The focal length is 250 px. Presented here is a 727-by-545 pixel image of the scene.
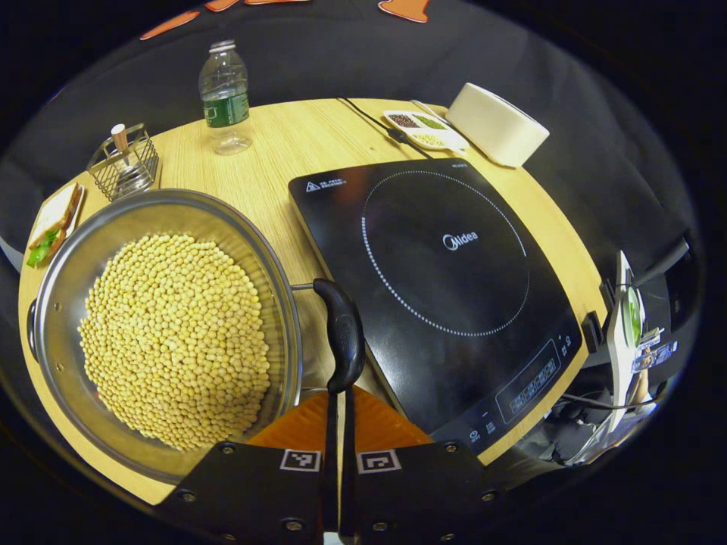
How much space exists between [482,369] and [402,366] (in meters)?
0.074

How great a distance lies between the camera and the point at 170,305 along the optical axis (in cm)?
16.2

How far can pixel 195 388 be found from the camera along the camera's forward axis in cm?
13.9

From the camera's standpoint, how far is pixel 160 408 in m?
0.118

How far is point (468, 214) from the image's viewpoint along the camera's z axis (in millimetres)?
238

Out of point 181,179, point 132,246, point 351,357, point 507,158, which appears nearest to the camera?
point 351,357

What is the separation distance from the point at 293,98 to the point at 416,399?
65.0cm

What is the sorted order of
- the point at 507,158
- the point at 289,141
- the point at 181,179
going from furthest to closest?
the point at 507,158
the point at 289,141
the point at 181,179

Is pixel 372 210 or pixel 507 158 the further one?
pixel 507 158

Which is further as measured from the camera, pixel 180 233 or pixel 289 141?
pixel 289 141

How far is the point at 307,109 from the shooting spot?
376 millimetres

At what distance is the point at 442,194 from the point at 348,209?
0.364ft

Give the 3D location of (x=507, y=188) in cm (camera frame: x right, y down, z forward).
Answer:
(27.9, -18.0, 38.0)

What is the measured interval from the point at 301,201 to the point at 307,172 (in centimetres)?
11.5

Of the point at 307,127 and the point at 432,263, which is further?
the point at 307,127

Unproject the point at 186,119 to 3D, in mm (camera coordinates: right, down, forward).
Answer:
(-372, -392, 319)

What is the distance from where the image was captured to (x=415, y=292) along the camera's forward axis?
0.603 feet

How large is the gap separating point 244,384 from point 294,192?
0.191 meters

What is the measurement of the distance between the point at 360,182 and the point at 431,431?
253 millimetres

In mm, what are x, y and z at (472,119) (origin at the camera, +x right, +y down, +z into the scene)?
(257, -385, 401)

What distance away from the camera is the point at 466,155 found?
0.362 meters

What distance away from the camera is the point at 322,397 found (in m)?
0.117

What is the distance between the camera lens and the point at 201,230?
18.2 centimetres
